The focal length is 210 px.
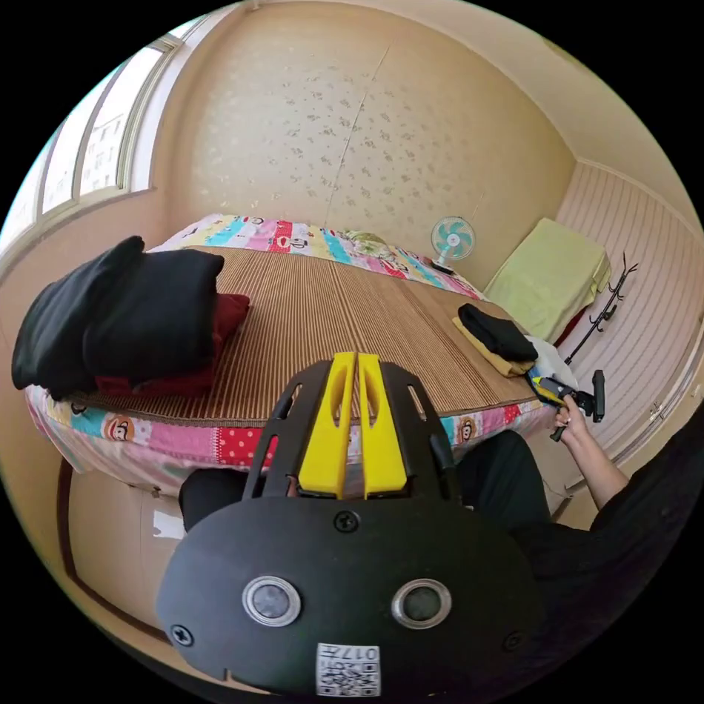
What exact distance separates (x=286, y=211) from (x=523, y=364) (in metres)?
2.077

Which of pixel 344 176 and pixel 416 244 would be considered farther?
pixel 416 244

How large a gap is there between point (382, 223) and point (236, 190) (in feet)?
4.551

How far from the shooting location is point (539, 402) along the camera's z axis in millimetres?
738

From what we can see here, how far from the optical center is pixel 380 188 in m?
1.568

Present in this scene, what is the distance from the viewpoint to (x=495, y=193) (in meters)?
1.604

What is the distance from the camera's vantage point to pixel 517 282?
2082 millimetres

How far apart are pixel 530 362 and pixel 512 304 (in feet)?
6.232

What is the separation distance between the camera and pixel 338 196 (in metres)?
1.570

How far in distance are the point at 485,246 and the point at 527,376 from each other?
2.032 meters

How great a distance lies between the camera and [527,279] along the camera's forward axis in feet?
6.455

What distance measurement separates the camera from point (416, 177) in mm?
1512

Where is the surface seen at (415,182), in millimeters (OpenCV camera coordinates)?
(586, -1605, 1548)

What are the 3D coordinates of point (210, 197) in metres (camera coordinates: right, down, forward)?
(-1.256, -1.374, 1.293)

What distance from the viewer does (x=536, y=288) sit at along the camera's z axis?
1.869 metres

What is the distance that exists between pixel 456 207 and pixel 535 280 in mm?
1307

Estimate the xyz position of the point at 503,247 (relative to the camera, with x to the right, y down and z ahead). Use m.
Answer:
(1.933, -1.368, 2.072)

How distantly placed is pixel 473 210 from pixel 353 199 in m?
1.332

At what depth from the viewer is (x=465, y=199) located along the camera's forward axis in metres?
1.677
